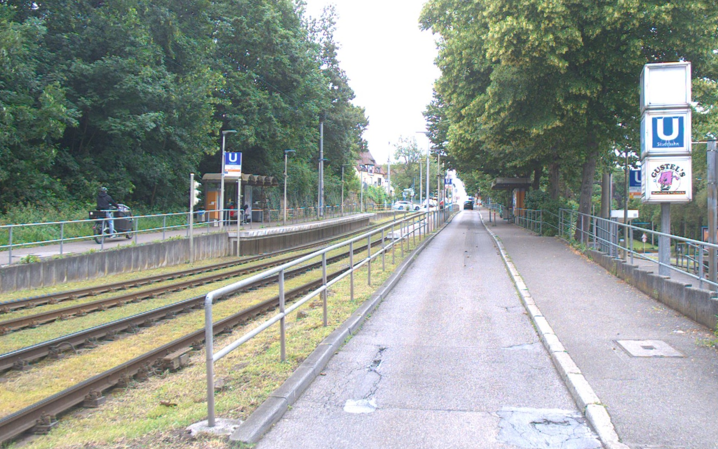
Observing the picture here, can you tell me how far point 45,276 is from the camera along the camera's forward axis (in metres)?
17.2

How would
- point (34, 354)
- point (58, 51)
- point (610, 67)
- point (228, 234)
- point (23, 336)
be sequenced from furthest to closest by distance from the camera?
point (228, 234) → point (58, 51) → point (610, 67) → point (23, 336) → point (34, 354)

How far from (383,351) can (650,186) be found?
22.9 ft

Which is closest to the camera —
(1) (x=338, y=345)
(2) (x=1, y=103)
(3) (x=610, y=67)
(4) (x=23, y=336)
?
(1) (x=338, y=345)

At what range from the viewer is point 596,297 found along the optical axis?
11.0 m

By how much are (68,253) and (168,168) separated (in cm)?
1181

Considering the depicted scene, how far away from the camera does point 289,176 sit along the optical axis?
4988 cm

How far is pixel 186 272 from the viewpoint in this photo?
23.1 meters

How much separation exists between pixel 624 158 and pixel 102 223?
57.4ft

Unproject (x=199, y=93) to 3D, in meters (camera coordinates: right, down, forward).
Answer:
(-7.54, -5.91, 32.75)

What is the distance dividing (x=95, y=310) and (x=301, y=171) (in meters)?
39.4

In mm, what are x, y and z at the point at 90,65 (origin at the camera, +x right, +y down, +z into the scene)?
(-11694, -6619, 30244)

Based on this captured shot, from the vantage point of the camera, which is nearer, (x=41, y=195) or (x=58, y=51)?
(x=41, y=195)

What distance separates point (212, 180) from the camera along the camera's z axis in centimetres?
3690

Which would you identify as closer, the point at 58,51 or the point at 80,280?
the point at 80,280

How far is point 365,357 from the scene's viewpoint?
7.36 metres

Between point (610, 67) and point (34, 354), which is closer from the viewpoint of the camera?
point (34, 354)

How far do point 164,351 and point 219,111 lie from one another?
34.3 metres

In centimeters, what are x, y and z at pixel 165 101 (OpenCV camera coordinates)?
(-859, -523, 3085)

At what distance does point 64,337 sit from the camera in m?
10.5

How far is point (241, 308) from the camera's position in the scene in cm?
1395

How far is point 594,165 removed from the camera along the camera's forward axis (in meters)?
20.7

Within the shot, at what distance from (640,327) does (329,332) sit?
3.82 metres
